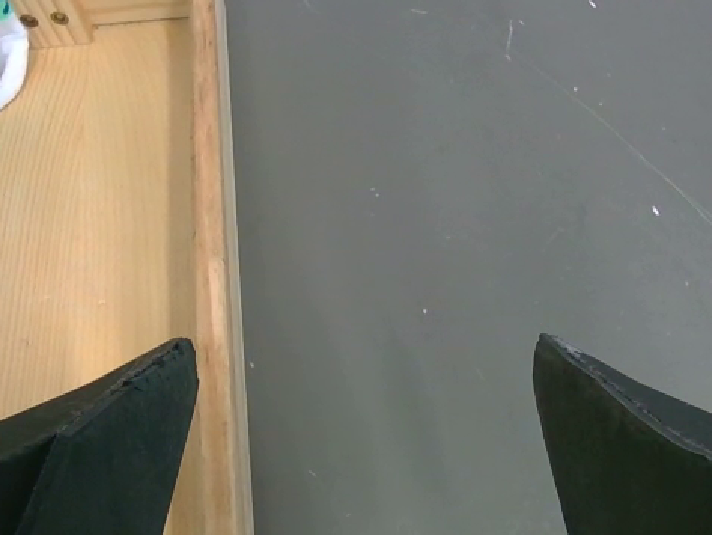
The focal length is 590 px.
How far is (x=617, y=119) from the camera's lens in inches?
16.19

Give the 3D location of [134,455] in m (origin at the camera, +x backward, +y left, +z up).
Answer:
(-0.110, 0.042, -0.036)

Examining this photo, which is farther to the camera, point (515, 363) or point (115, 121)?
point (115, 121)

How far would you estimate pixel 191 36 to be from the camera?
376 millimetres

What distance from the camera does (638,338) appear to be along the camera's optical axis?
343 millimetres

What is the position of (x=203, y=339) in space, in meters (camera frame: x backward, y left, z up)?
(-0.286, 0.074, -0.035)

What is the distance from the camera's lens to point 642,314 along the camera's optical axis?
13.74 inches

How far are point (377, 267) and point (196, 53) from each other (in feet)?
0.573

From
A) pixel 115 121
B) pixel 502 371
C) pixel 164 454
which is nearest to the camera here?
pixel 164 454

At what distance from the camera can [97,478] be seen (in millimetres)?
95

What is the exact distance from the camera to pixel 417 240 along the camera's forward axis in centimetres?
36.9

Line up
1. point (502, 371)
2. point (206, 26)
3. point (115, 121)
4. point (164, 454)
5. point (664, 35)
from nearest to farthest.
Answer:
point (164, 454) → point (502, 371) → point (206, 26) → point (115, 121) → point (664, 35)

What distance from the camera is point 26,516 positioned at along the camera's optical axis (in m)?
0.076

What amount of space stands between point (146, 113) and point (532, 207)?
0.877 feet

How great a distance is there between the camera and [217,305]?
29.3cm

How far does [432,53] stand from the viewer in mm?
435

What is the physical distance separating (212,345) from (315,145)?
0.562ft

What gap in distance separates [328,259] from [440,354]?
88 millimetres

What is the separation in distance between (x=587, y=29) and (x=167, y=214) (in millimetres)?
340

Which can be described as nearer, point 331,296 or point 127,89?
point 331,296

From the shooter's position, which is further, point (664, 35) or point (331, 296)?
point (664, 35)

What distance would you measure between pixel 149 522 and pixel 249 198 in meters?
0.281

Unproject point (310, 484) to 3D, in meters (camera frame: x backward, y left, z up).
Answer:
(-0.307, 0.024, -0.114)
